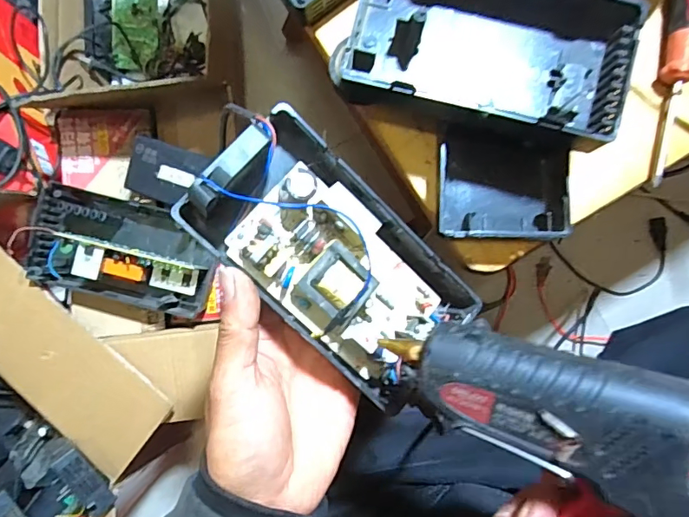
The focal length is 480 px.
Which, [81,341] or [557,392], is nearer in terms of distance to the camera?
[557,392]

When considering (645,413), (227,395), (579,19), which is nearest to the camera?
(645,413)

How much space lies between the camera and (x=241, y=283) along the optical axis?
247 mm

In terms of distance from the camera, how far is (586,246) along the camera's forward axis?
3.061 ft

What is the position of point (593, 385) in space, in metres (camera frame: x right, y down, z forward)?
(0.098, 0.051, 0.191)

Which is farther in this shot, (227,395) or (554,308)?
(554,308)

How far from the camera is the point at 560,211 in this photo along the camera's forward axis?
1.060ft

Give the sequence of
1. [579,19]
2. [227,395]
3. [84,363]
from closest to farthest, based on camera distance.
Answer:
[227,395] < [579,19] < [84,363]

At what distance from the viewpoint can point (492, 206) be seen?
1.130 feet

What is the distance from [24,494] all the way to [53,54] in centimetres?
69.0

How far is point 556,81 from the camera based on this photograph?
1.051ft

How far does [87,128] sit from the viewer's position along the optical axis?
645 mm

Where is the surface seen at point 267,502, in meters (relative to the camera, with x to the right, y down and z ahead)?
(-0.041, 0.130, 0.250)

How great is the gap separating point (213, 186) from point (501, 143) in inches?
8.06

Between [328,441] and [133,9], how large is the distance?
2.926 feet

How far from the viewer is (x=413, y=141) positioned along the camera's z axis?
1.168 feet

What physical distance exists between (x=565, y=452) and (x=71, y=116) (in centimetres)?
68.9

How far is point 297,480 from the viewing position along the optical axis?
26.2 centimetres

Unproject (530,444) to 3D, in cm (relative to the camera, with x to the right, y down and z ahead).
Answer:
(8.0, 8.0, 20.7)

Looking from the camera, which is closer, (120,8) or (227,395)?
(227,395)

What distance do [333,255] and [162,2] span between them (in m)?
0.845

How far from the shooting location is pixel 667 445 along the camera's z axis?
0.181m

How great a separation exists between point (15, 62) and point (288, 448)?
31.21 inches
